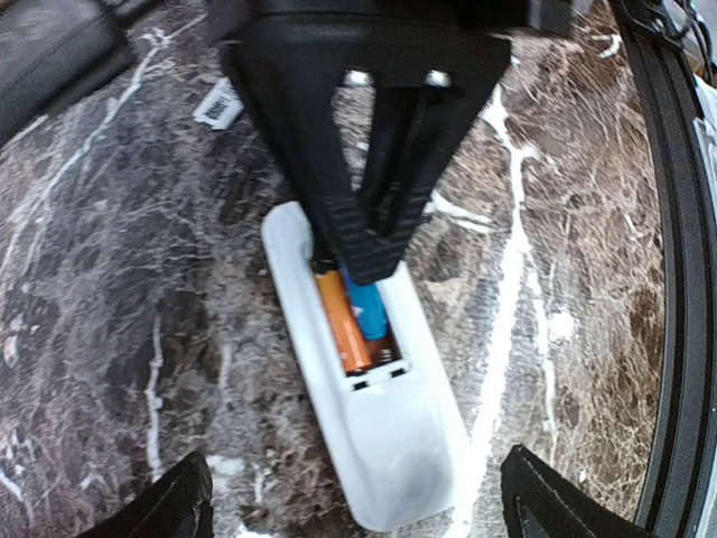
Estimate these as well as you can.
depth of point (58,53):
4.6 cm
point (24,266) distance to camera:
16.0 cm
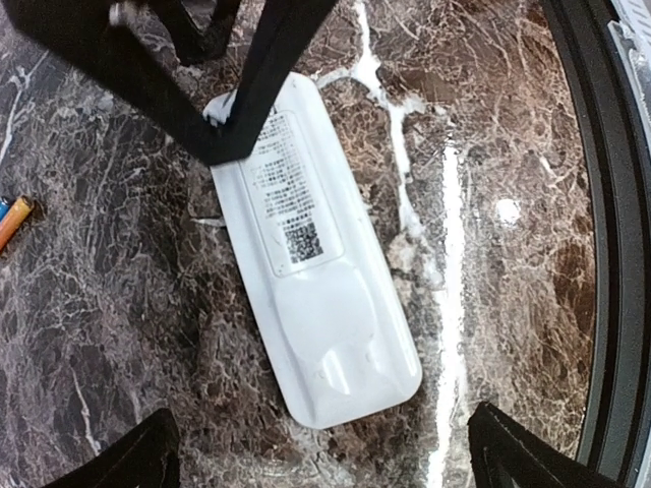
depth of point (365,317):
11.5 cm
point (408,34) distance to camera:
14.6 cm
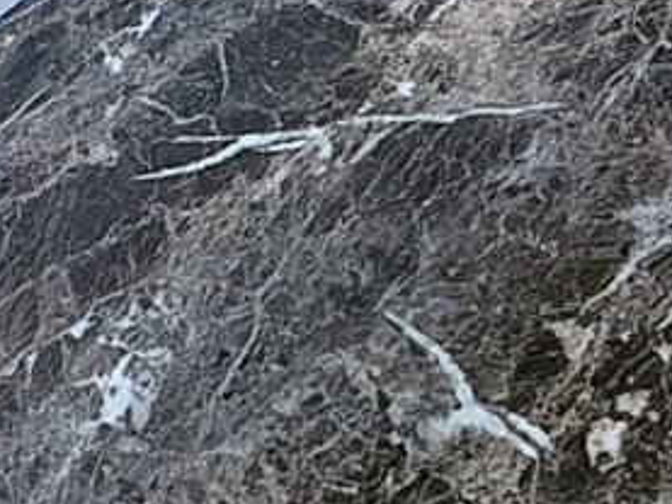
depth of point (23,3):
42.7 cm
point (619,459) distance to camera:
23.0 cm
